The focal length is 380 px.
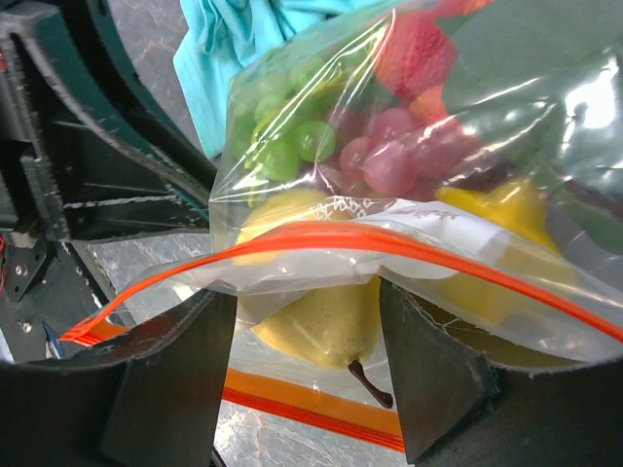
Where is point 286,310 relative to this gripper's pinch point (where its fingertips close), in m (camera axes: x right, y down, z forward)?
(-0.008, 0.013, 0.000)

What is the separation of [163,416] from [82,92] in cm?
12.2

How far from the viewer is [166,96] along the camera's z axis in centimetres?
31.0

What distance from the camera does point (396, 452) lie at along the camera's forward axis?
0.632 feet

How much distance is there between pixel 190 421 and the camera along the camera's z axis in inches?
3.63

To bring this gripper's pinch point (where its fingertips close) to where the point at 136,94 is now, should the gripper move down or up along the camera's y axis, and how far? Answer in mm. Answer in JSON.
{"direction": "up", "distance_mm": 82}

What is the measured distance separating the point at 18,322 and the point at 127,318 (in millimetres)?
143

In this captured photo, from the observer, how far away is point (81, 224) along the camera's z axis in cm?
18.0

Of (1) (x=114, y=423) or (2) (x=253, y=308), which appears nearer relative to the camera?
(1) (x=114, y=423)

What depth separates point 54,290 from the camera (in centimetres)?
34.0

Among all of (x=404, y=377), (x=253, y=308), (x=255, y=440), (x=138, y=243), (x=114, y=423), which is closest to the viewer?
(x=114, y=423)

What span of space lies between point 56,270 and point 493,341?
377 mm

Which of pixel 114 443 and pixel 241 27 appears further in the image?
pixel 241 27

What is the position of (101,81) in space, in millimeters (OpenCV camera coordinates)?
(-93, -68, 166)

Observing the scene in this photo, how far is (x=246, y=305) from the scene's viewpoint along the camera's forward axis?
14.3 cm

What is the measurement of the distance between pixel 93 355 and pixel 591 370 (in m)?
0.079

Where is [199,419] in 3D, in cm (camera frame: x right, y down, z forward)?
(-3.0, 4.9, 9.9)

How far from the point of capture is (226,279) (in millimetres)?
120

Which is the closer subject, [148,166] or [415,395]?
[415,395]

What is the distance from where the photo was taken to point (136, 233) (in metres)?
0.193

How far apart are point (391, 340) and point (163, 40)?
32.2 centimetres

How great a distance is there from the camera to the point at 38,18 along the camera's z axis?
0.395 feet

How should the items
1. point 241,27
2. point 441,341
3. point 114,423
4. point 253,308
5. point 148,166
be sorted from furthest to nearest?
point 241,27 > point 148,166 > point 253,308 > point 441,341 > point 114,423

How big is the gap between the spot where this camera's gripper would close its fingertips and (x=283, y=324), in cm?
2.1

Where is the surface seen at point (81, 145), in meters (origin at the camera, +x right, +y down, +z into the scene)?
(-0.097, -0.038, 0.158)

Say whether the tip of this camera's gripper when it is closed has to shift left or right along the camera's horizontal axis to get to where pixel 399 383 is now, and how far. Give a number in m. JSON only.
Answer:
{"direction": "right", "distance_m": 0.029}

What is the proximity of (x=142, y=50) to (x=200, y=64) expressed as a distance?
0.309 feet
